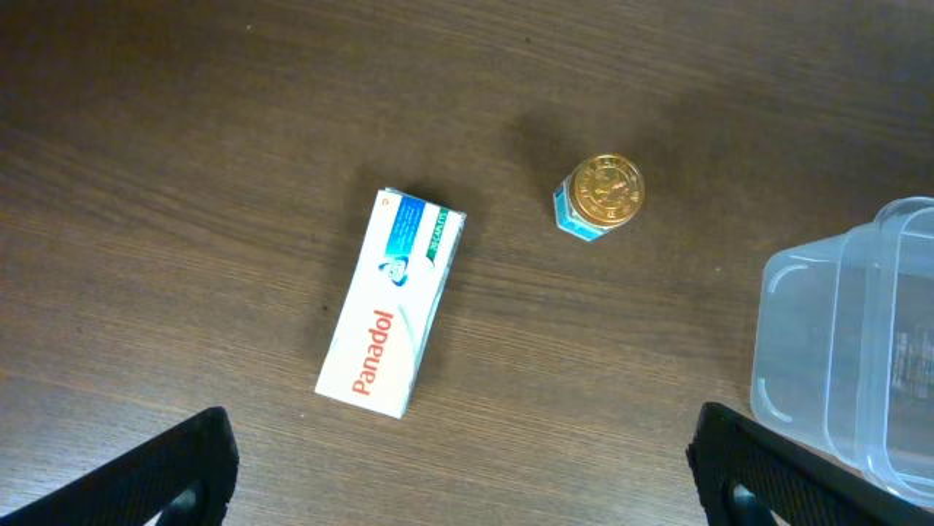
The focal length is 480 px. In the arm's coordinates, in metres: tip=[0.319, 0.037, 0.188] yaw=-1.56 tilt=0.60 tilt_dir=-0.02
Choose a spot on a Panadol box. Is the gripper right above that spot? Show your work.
Panadol box: pixel (390, 304)
Spot straight below the gripper: (457, 364)
Offset right in the image: about -0.038 m
Offset up in the image: about 0.035 m
Image right, in the arm's axes = (cos(yaw), sin(yaw)) = (cos(-1.56), sin(-1.56)) = (0.011, -1.000)
Image up, in the arm's axes = (-sin(yaw), cos(yaw)) = (1.000, 0.011)
Move = offset right * image right + offset up * image up = -0.038 * (0.011, -1.000) + 0.035 * (1.000, 0.011) = (0.035, 0.038) m
Target = tip + move = (0.319, 0.037) + (0.035, 0.038) = (0.354, 0.075) m
Length of the move = sqrt(0.035^2 + 0.038^2) = 0.052 m
Lined up (within 0.02 m)? 0.052 >= 0.02, so no
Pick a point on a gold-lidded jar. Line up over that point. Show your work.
Gold-lidded jar: pixel (601, 196)
Spot straight below the gripper: (457, 364)
Offset right in the image: about 0.076 m
Offset up in the image: about 0.093 m
Image right, in the arm's axes = (cos(yaw), sin(yaw)) = (cos(-1.56), sin(-1.56)) = (0.011, -1.000)
Image up, in the arm's axes = (-sin(yaw), cos(yaw)) = (1.000, 0.011)
Move = offset right * image right + offset up * image up = 0.076 * (0.011, -1.000) + 0.093 * (1.000, 0.011) = (0.094, -0.075) m
Target = tip + move = (0.319, 0.037) + (0.094, -0.075) = (0.413, -0.038) m
Length of the move = sqrt(0.094^2 + (-0.075)^2) = 0.120 m
Lined up to begin with (within 0.02 m)? 0.120 >= 0.02, so no
